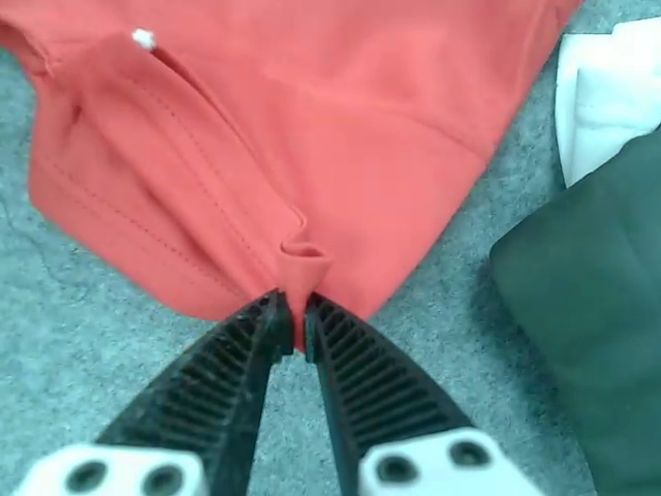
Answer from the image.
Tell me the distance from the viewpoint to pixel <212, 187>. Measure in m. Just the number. 0.156
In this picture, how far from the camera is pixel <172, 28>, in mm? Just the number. 153
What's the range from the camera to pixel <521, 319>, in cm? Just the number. 16.4
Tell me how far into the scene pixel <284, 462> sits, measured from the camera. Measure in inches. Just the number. 7.5
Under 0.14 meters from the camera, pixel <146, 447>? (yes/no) yes
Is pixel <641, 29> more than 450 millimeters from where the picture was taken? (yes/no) no
